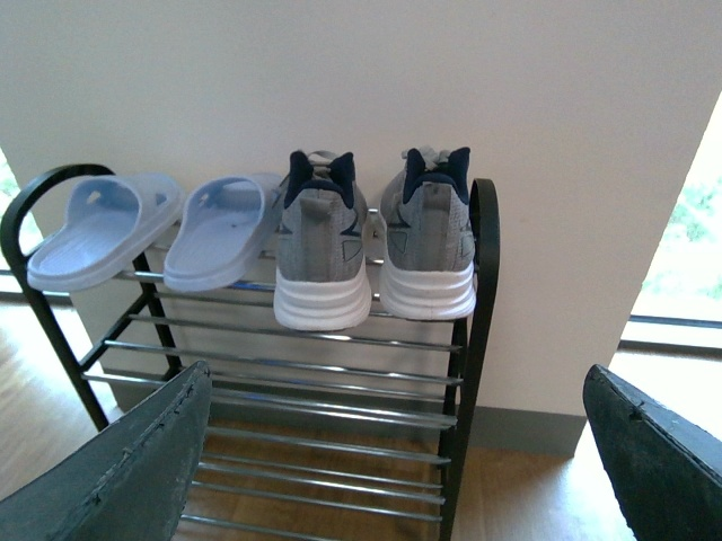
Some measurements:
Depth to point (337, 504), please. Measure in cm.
73.5 centimetres.
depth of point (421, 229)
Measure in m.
0.343 metres.
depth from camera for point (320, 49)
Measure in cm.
47.3 centimetres.
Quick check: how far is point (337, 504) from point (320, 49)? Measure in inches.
26.4 inches.
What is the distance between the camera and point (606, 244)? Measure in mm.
548 millimetres.
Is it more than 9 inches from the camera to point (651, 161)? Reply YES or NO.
YES.
